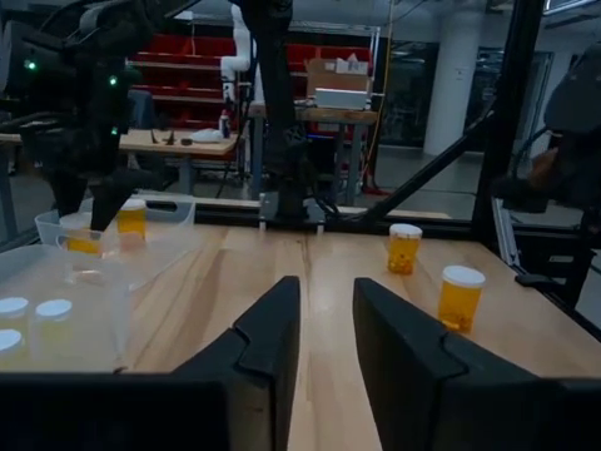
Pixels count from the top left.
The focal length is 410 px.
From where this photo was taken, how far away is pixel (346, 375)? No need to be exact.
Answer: Pixel (346, 375) sits about 38 centimeters away.
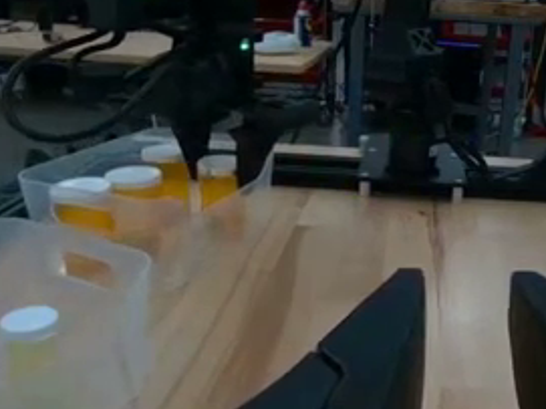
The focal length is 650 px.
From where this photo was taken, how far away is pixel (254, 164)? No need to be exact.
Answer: Pixel (254, 164) sits about 60 centimeters away.
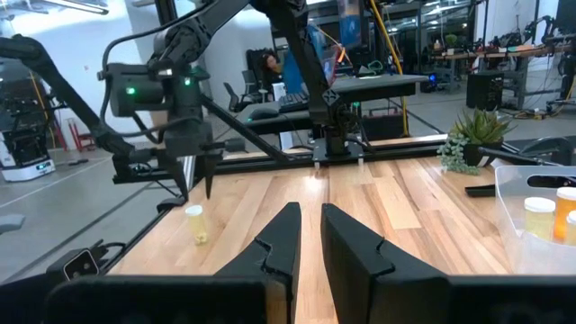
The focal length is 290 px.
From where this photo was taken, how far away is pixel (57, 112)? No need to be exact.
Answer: Pixel (57, 112) sits about 426 centimeters away.
